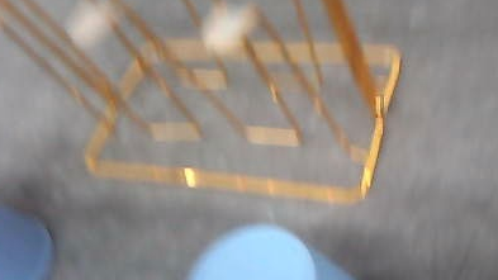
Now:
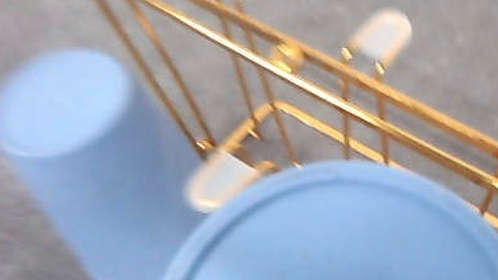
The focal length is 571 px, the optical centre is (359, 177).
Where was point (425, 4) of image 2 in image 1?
out of view
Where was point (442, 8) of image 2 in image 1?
out of view
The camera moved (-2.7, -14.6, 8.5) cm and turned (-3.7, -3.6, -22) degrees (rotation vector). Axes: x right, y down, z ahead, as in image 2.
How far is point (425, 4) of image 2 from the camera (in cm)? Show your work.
Match in image 1: out of view, so can't triangulate
Depth ≈ 45.9 cm
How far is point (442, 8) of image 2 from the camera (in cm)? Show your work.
Match in image 1: out of view, so can't triangulate
Depth ≈ 45.5 cm
